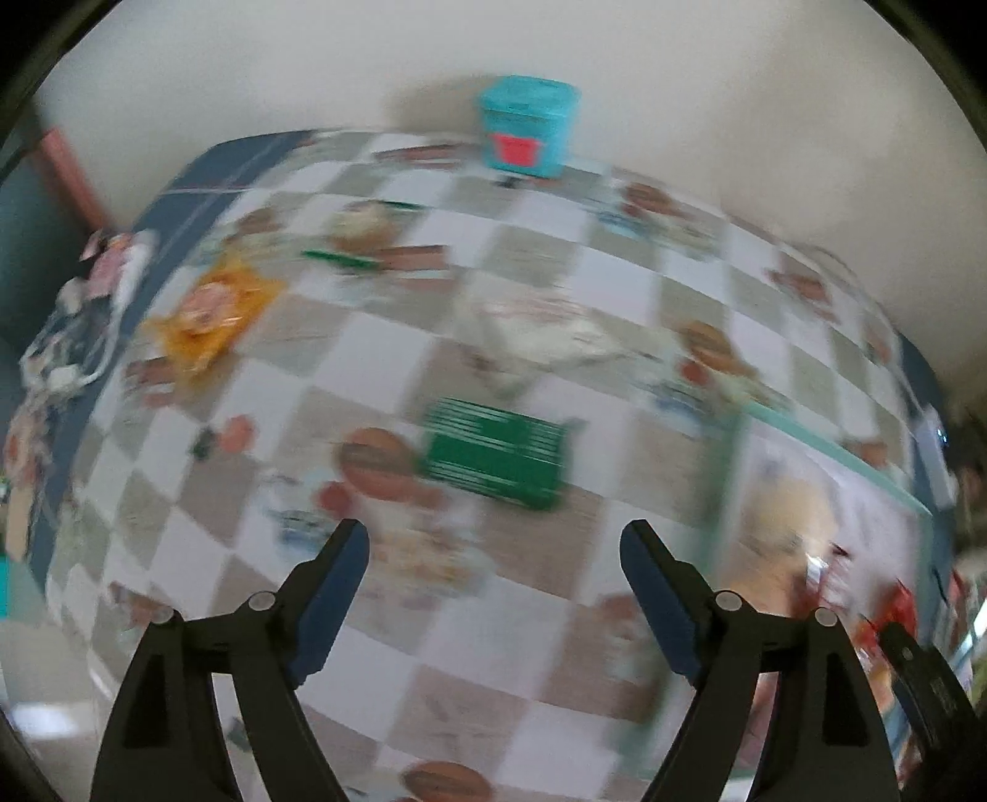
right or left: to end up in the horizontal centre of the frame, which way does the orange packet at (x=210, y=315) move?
right

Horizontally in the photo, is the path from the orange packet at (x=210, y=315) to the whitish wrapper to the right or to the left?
right

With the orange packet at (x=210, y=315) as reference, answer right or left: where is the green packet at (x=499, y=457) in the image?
right

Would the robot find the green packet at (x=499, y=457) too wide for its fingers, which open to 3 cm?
Yes.

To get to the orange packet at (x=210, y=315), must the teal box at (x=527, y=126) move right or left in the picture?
left

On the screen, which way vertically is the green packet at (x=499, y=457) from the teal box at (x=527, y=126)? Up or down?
down

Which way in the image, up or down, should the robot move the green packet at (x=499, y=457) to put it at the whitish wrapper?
up

